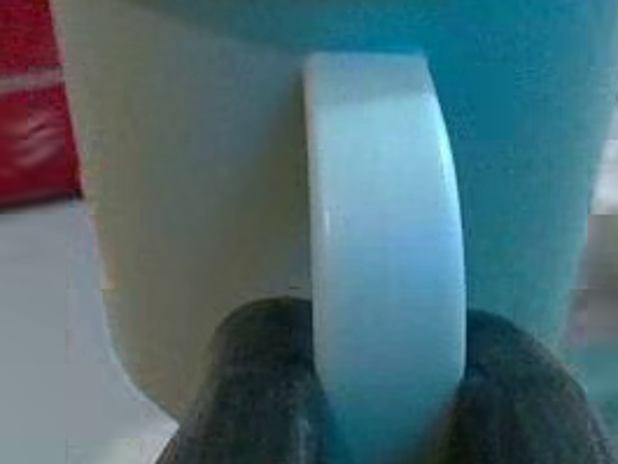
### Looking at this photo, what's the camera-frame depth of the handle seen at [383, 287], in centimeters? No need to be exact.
8 centimeters

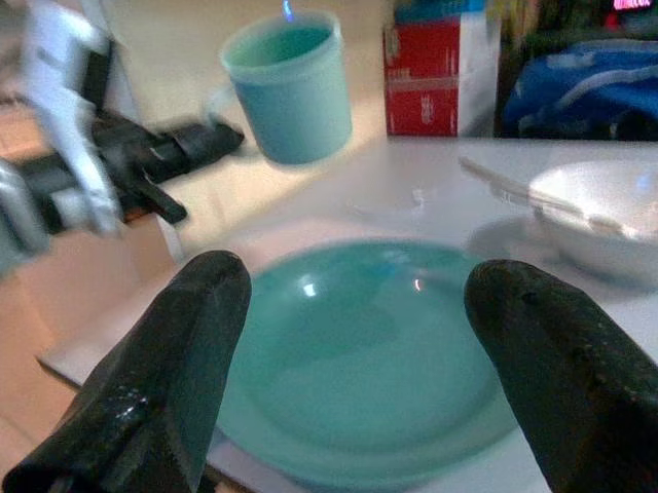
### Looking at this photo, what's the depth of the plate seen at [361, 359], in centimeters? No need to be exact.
28 centimeters

